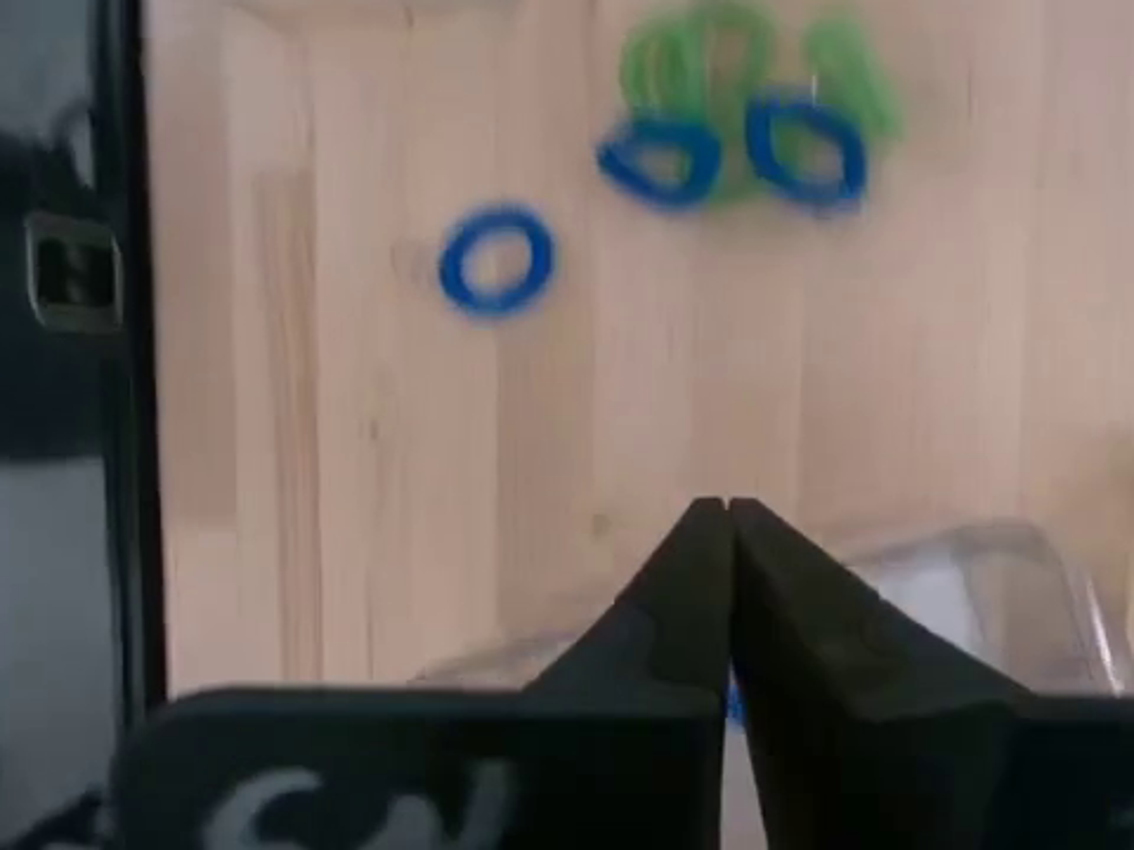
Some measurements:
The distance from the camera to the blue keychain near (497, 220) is 357 mm.
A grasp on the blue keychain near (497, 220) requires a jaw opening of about 55 mm.
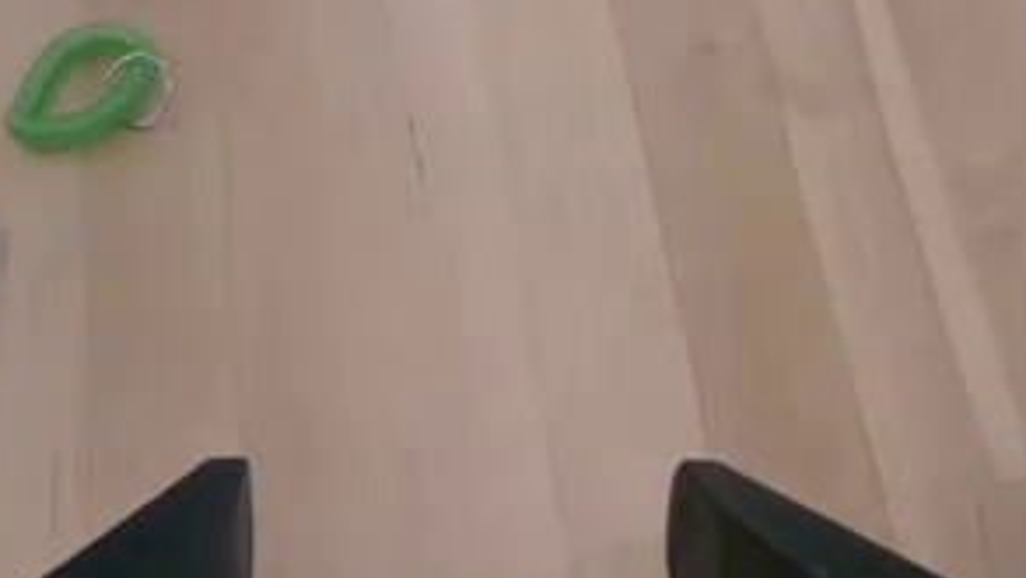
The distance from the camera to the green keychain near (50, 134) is 387 mm.
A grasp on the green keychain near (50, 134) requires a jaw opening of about 55 mm.
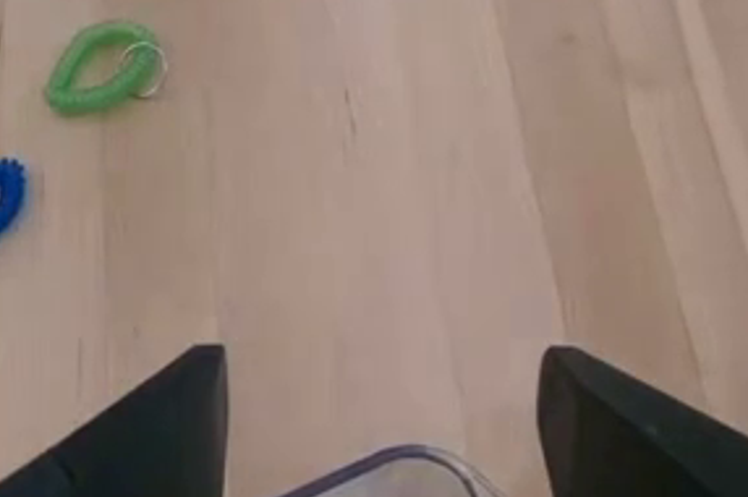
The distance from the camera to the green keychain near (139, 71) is 393 mm.
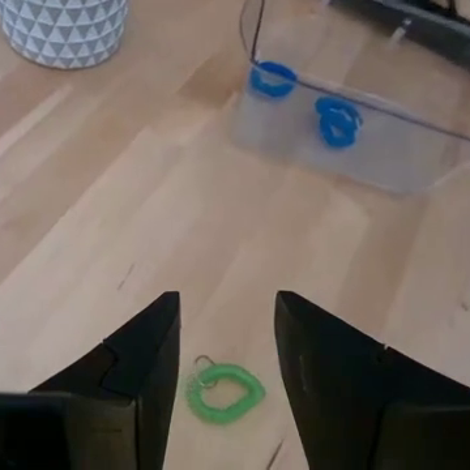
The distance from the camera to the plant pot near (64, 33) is 391 mm.
